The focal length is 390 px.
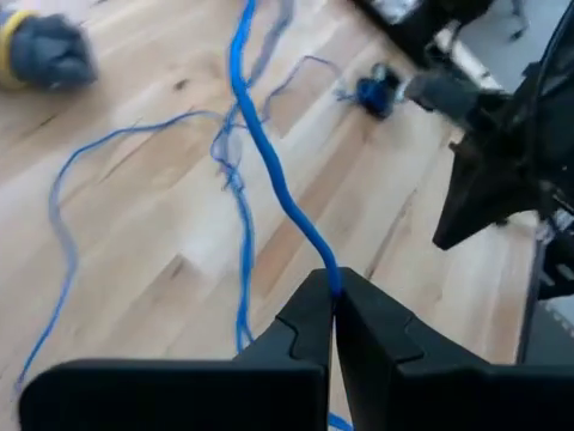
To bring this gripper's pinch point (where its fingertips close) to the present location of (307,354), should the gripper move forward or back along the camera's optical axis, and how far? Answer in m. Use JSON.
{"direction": "back", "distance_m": 0.049}

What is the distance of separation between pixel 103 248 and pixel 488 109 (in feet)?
1.008

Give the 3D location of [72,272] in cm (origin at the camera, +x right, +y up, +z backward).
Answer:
(-16.3, -4.3, -29.4)

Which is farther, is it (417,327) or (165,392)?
(417,327)

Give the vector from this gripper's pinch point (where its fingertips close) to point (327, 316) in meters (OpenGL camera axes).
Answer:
(-0.004, 0.000, 0.035)

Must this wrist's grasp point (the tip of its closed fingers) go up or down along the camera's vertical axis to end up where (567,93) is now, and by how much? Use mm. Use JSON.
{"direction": "up", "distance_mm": 95}

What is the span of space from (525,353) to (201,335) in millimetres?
434

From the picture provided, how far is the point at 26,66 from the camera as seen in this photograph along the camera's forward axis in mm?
298

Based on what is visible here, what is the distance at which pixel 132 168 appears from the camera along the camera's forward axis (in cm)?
34.7

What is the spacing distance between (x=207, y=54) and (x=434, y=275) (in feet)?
1.232

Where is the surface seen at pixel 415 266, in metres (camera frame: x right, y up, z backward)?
(0.156, -0.062, -0.466)

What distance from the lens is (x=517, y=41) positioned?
290.0 cm

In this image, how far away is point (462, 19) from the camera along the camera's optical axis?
1.913 ft

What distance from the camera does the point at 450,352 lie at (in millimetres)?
60

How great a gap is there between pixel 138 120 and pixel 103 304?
6.83 inches

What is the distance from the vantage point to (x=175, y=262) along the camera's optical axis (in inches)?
13.12

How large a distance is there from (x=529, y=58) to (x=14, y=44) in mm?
3477

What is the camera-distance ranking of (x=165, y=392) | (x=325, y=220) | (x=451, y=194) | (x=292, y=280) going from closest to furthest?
(x=165, y=392)
(x=451, y=194)
(x=292, y=280)
(x=325, y=220)

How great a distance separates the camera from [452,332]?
0.454 m

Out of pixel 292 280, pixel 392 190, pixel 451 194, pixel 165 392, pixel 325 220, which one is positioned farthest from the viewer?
pixel 392 190

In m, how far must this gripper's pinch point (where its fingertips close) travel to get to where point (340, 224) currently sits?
0.330

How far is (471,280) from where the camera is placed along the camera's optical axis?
0.504 meters

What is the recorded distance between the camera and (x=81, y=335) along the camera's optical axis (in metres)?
0.281

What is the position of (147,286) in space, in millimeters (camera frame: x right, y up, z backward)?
(-113, -58, -315)

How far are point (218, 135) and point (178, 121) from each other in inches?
1.63

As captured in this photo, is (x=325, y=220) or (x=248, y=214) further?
(x=325, y=220)

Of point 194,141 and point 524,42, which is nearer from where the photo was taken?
point 194,141
